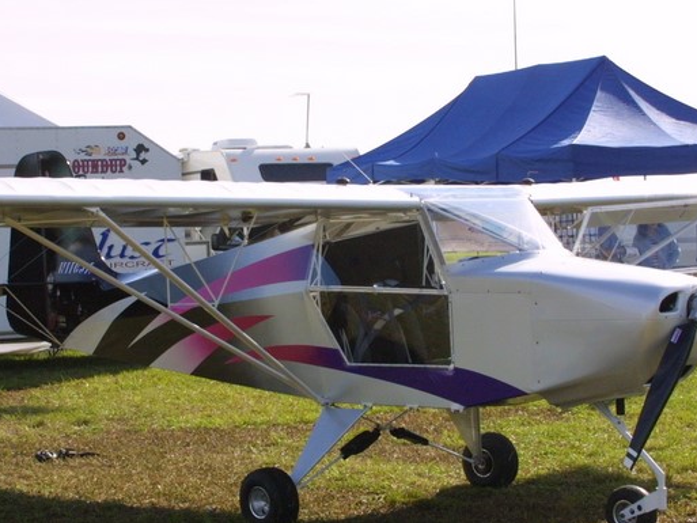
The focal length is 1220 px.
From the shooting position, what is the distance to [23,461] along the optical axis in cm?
923

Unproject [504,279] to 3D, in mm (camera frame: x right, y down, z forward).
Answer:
(827, 94, 6527)

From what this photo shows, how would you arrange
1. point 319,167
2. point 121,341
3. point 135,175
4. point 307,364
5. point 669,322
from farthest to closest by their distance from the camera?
point 319,167 > point 135,175 > point 121,341 > point 307,364 > point 669,322

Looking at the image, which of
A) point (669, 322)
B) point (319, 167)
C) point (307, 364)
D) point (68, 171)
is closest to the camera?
point (669, 322)

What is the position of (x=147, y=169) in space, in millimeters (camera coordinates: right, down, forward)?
(-2473, -1136, 14953)

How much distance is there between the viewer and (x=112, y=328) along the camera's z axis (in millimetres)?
8990

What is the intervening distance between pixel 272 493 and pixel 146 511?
3.37 feet

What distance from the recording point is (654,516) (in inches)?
259

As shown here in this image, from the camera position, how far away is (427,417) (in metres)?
10.7

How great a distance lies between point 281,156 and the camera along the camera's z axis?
24.7 meters

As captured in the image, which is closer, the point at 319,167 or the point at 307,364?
the point at 307,364

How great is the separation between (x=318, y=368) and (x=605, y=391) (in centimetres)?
189

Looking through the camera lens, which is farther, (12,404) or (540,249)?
(12,404)

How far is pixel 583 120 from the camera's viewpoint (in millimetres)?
17403

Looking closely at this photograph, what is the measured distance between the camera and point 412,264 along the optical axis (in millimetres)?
7205

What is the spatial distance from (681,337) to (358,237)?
85.6 inches

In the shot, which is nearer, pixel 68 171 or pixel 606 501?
pixel 606 501

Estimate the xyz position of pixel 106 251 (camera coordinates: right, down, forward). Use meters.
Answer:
(-2.78, -0.11, 13.98)

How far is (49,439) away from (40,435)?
0.24 meters

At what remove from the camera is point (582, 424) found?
992 centimetres

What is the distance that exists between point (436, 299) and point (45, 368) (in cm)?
865

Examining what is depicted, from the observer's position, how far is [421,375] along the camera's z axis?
6.96m

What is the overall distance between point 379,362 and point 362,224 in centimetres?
85
